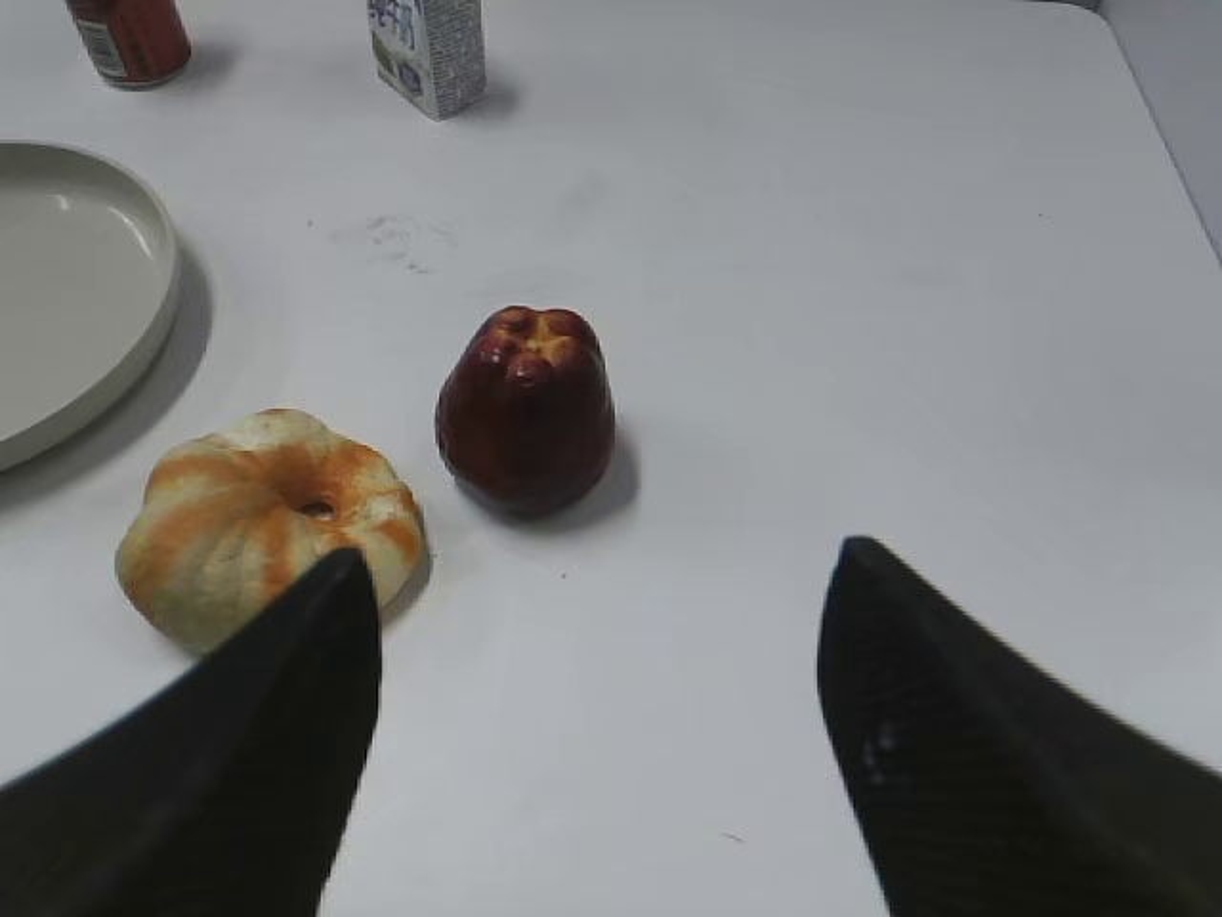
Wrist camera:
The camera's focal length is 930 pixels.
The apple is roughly 6.7 cm across.
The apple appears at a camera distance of 33.5 cm.
